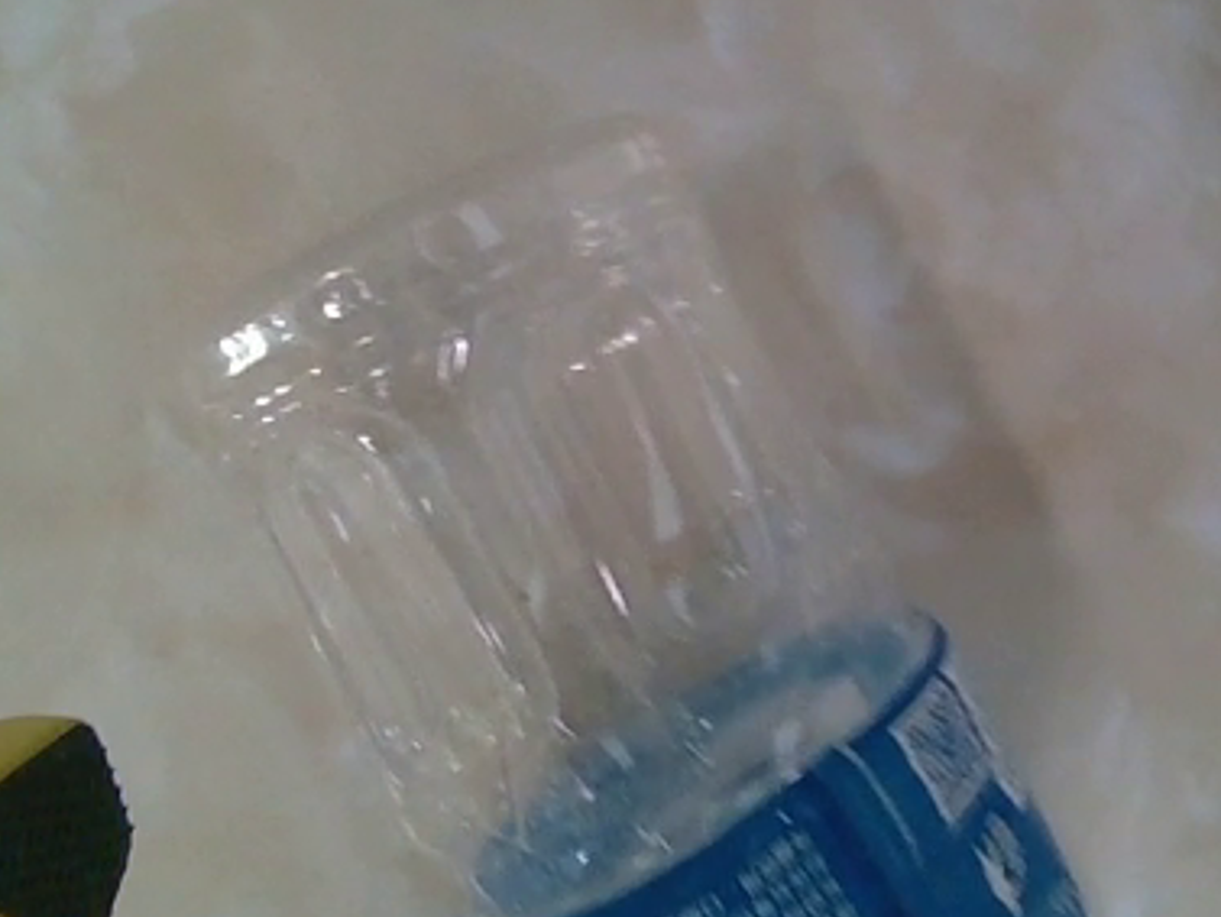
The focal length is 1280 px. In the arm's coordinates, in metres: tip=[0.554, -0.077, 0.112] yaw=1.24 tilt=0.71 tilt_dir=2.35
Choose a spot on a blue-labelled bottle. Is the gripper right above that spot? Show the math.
Blue-labelled bottle: pixel (736, 837)
Spot straight below the gripper: (506, 672)
Error right in the image ≈ 0.012 m
Error up in the image ≈ -0.011 m
Image right, in the arm's axes = (cos(yaw), sin(yaw)) = (cos(1.24), sin(1.24)) = (0.325, 0.946)
Image up, in the arm's axes = (-sin(yaw), cos(yaw)) = (-0.946, 0.325)
Move = error right * image right + error up * image up = 0.012 * (0.325, 0.946) + (-0.011) * (-0.946, 0.325) = (0.014, 0.008) m
Target = tip + move = (0.554, -0.077) + (0.014, 0.008) = (0.568, -0.069) m
Length of the move = sqrt(0.014^2 + 0.008^2) = 0.016 m
Lined up (within 0.02 m)? 0.016 < 0.02, so yes
